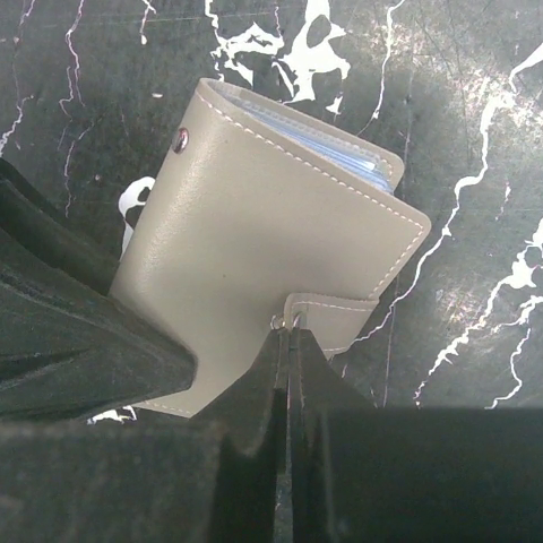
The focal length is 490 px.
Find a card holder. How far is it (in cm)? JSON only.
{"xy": [277, 236], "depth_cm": 14.1}
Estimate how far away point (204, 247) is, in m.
0.139
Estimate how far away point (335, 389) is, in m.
0.093
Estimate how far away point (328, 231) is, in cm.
14.4
